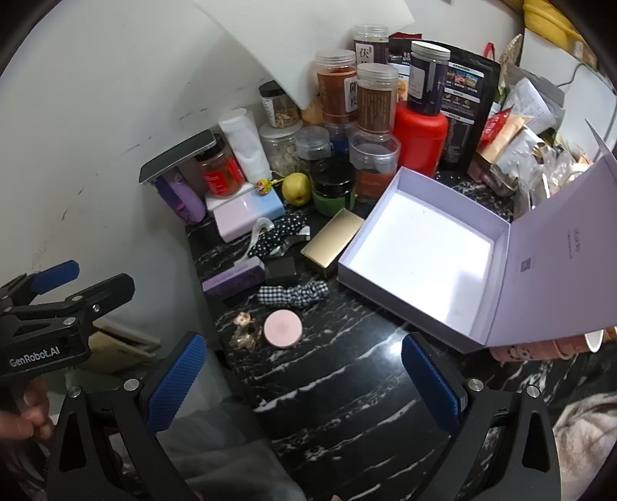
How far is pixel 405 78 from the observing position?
302 millimetres

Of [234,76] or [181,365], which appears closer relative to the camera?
[181,365]

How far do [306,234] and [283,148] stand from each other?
16.8 centimetres

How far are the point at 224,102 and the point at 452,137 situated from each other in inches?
16.76

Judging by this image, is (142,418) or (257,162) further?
(257,162)

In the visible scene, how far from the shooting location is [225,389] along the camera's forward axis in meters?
0.56

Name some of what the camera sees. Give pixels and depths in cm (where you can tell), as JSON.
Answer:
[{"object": "purple stick", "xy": [233, 279], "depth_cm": 31.4}, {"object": "soft hair ties", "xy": [292, 295]}, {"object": "pink tin", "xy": [282, 329], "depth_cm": 30.0}, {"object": "open box", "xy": [424, 246], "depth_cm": 34.4}, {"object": "black table", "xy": [347, 385], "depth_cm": 27.4}, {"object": "gold case", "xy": [333, 240], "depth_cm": 33.3}]

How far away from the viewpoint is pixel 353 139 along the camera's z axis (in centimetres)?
33.1

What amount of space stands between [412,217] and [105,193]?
0.56 meters

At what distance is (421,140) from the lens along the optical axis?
30.0 centimetres

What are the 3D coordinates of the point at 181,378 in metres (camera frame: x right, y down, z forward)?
(-0.051, 0.048, 0.081)

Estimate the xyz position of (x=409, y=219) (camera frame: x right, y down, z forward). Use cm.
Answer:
(18.0, -7.4, 37.2)

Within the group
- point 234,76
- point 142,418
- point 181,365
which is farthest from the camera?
point 234,76

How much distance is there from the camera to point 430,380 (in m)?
0.08

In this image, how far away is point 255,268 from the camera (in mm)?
313

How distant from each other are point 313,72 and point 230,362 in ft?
1.47

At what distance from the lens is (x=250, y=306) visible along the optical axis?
0.34 m

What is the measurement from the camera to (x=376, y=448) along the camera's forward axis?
0.743 ft
